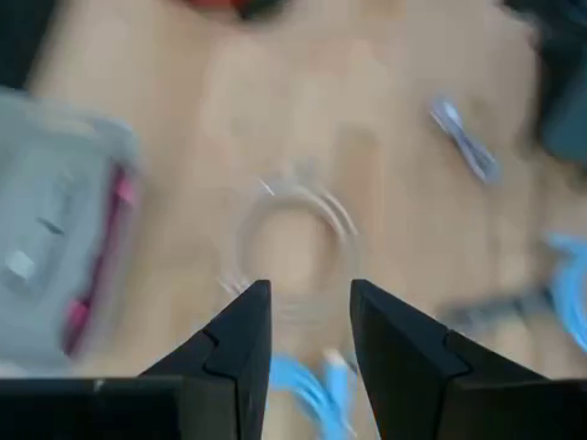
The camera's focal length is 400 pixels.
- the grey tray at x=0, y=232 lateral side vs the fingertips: Left.
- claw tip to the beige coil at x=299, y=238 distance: 27.5 cm.
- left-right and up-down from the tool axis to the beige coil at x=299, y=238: 1.5 cm to the right / 8.9 cm down.
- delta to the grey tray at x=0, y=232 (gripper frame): 24.5 cm to the left / 6.7 cm down / 21.8 cm forward.
